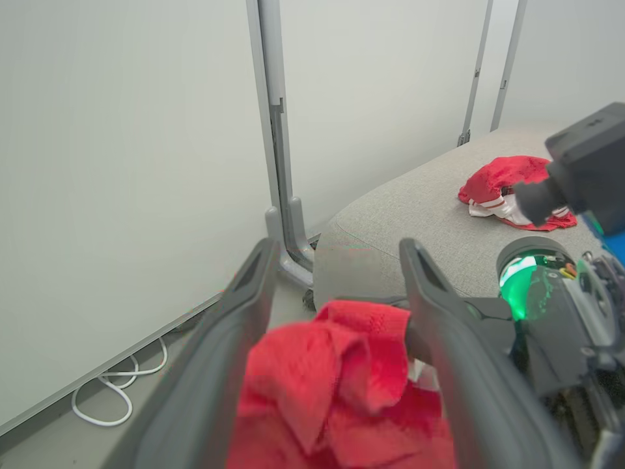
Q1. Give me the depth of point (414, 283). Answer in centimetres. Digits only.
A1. 8.1

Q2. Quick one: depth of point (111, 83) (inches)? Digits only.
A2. 20.0

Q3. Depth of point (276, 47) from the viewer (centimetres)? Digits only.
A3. 66.7

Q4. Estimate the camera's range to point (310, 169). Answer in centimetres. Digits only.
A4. 88.1

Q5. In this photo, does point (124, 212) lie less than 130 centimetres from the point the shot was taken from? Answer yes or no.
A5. Yes

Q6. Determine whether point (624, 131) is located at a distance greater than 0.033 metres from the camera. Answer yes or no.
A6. Yes

